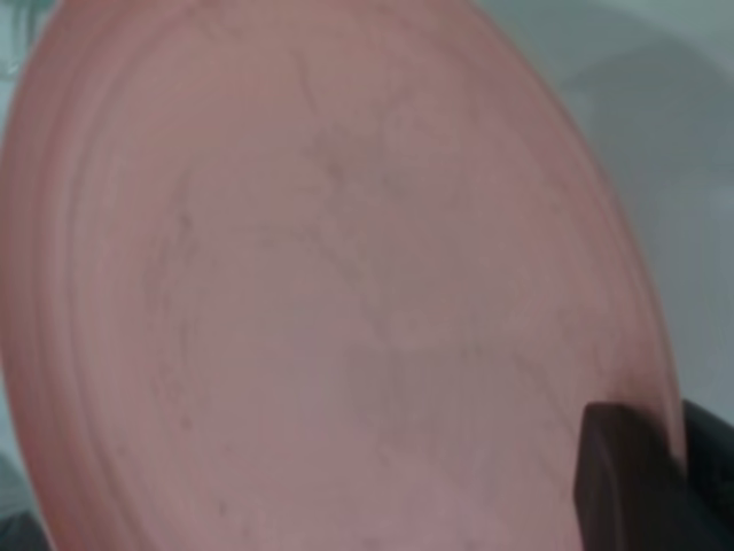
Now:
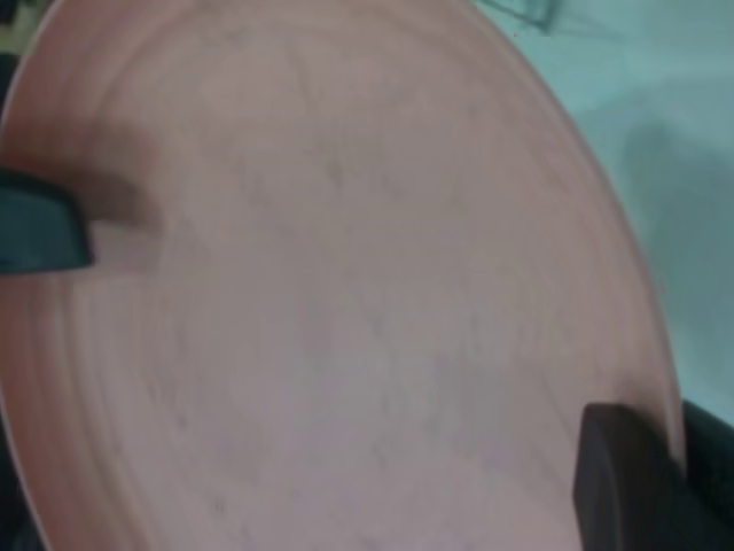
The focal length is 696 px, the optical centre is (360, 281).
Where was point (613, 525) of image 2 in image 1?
on the gripper
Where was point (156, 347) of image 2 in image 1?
out of view
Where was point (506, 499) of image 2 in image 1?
out of view
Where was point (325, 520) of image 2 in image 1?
out of view
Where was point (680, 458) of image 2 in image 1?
on the gripper
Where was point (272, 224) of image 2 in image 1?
out of view
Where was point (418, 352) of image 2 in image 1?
out of view
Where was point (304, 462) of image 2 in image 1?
out of view
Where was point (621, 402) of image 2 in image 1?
moved
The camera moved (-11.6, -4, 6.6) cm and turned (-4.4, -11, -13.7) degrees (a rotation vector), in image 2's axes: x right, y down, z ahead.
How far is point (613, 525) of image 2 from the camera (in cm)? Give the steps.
Same point in image 1: it moves with the camera, so can't triangulate
Depth ≈ 9.1 cm
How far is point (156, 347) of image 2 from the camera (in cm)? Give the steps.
Same point in image 1: out of view, so can't triangulate
Depth ≈ 20.4 cm
